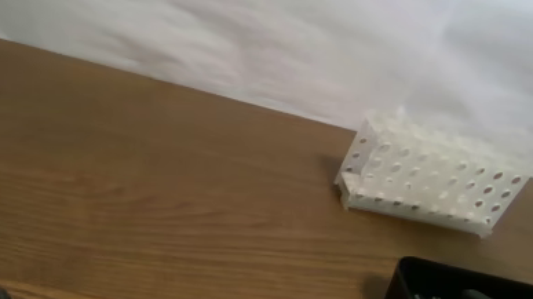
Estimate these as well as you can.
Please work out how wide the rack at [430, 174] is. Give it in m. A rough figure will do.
Close to 0.10 meters.

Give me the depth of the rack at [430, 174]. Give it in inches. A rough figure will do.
The camera is 19 inches from the rack at [430, 174].

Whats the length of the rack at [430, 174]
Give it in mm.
Somewhere around 192 millimeters.

